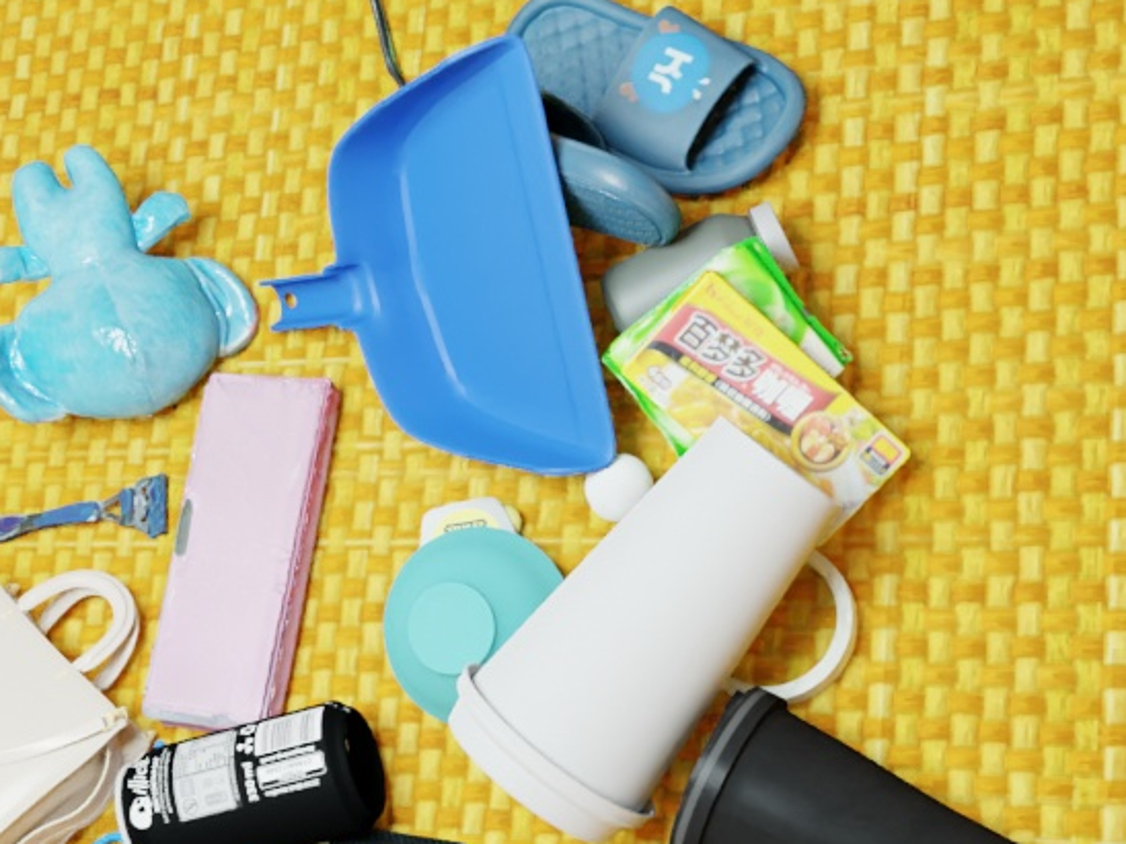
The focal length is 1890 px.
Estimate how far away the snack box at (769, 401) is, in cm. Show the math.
Endpoints: (643, 317), (857, 512)
Actual size ≈ 16.1 cm
Size in the image = √((857 - 643)² + (512 - 317)²) = 290 px
Depth = focal length · actual size / size in the image = 1890 · 16.1 / 290 = 104.9 cm
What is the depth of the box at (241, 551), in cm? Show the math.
Endpoints: (279, 375), (207, 730)
Actual size ≈ 22.9 cm
Size in the image = √((279 - 207)² + (730 - 375)²) = 362 px
Depth = focal length · actual size / size in the image = 1890 · 22.9 / 362 = 119.6 cm
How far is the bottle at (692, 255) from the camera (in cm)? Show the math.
Endpoints: (603, 295), (785, 231)
Actual size ≈ 11.3 cm
Size in the image = √((785 - 603)² + (295 - 231)²) = 193 px
Depth = focal length · actual size / size in the image = 1890 · 11.3 / 193 = 110.7 cm
